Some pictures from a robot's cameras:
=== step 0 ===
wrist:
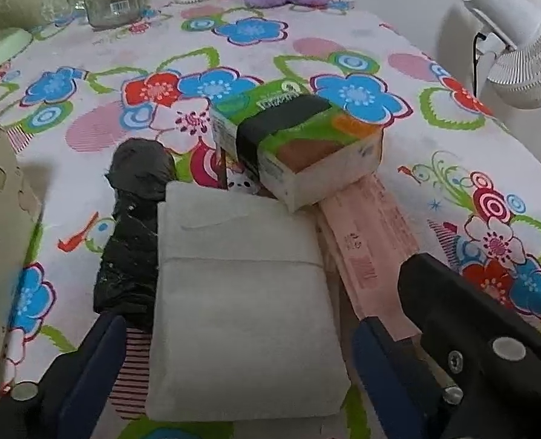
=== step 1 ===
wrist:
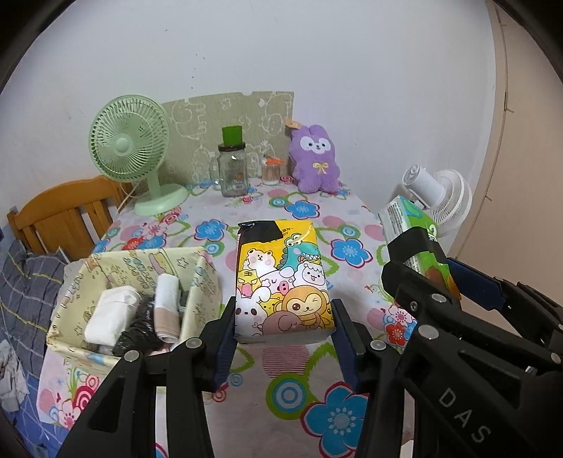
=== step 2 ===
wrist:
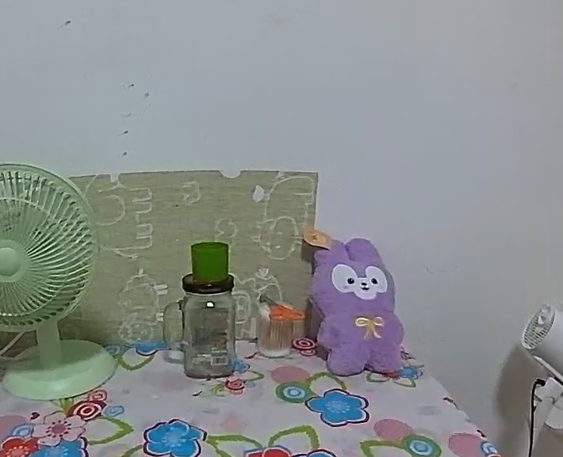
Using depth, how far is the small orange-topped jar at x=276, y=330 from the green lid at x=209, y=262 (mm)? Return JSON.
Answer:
{"value_mm": 165}
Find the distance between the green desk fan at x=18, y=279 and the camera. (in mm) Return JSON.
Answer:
{"value_mm": 503}
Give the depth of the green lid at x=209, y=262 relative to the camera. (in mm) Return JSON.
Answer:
{"value_mm": 652}
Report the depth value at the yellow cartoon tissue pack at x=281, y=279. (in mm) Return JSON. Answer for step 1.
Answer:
{"value_mm": 111}
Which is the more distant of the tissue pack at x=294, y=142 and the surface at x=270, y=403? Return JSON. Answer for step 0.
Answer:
{"value": "tissue pack at x=294, y=142"}
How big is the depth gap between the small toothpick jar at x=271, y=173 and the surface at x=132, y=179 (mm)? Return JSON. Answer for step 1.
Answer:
{"value_mm": 193}
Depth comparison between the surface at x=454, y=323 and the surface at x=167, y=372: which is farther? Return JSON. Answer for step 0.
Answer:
{"value": "surface at x=167, y=372"}
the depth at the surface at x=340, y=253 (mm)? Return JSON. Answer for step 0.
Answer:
{"value_mm": 144}
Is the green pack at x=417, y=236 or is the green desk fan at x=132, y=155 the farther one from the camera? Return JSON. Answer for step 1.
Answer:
{"value": "green desk fan"}
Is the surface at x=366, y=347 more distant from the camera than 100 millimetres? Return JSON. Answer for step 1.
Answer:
{"value": false}
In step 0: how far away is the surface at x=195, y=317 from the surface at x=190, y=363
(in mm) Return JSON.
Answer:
{"value_mm": 15}
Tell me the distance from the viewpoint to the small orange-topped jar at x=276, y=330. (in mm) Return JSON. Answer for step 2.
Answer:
{"value_mm": 737}
